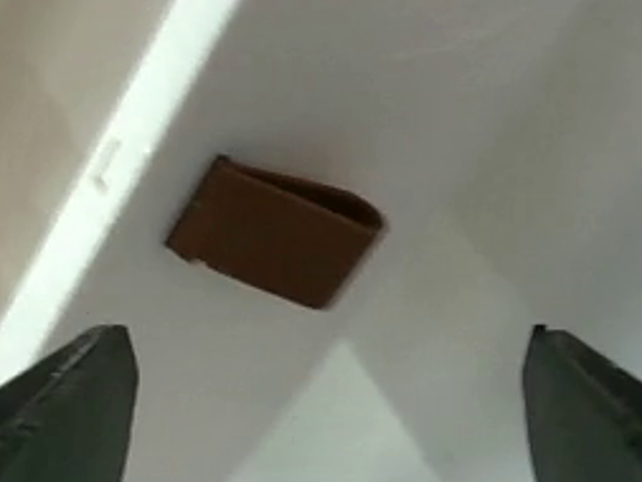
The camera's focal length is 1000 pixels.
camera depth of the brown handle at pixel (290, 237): 173 mm.
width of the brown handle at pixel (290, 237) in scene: 20 mm.
